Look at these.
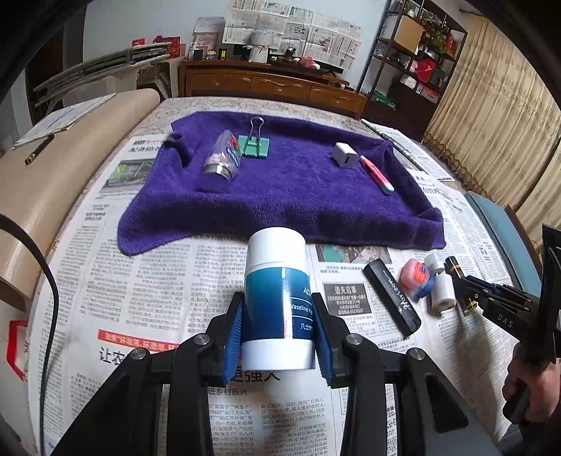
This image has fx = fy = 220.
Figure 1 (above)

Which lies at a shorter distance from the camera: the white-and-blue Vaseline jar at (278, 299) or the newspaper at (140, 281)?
Out of the white-and-blue Vaseline jar at (278, 299) and the newspaper at (140, 281), closest to the camera is the white-and-blue Vaseline jar.

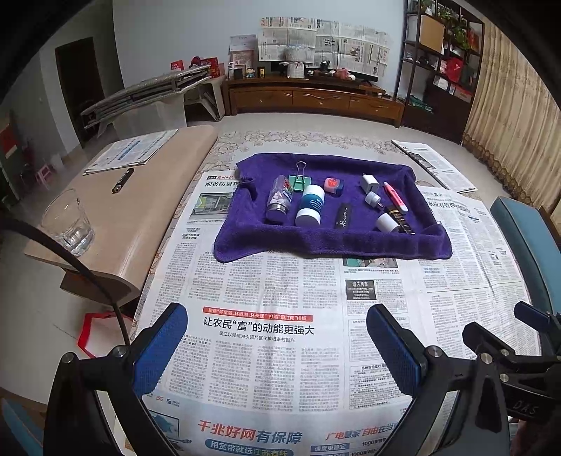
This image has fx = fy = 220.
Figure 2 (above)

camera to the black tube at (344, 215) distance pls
From the viewpoint of this photo, the black tube at (344, 215) is 325 millimetres away.

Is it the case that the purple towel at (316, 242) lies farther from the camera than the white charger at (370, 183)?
no

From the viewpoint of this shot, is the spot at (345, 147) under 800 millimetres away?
yes

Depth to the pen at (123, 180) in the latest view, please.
The distance from the camera to the pen at (123, 180) in the latest view comes out to 350 millimetres.

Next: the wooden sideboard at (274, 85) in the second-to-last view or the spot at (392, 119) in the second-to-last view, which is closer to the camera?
In the comparison between the wooden sideboard at (274, 85) in the second-to-last view and the spot at (392, 119) in the second-to-last view, the closer to the camera is the wooden sideboard at (274, 85) in the second-to-last view.

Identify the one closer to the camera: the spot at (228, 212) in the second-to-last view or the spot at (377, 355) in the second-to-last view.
Looking at the spot at (228, 212) in the second-to-last view and the spot at (377, 355) in the second-to-last view, what sits nearer the lens is the spot at (377, 355) in the second-to-last view.

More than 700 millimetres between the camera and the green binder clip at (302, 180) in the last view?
no

